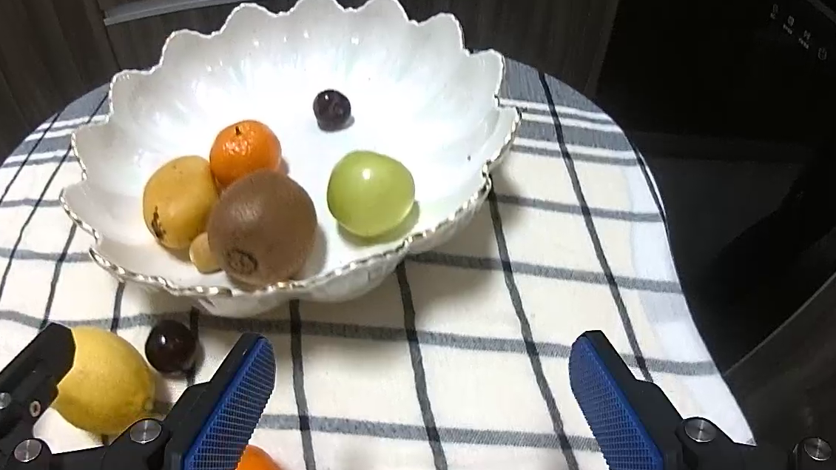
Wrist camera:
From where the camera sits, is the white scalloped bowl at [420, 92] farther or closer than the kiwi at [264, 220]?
Farther.

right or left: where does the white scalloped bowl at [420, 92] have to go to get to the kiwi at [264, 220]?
Left.

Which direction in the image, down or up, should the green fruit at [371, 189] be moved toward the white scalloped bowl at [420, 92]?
Up.

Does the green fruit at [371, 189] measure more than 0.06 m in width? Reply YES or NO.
NO.

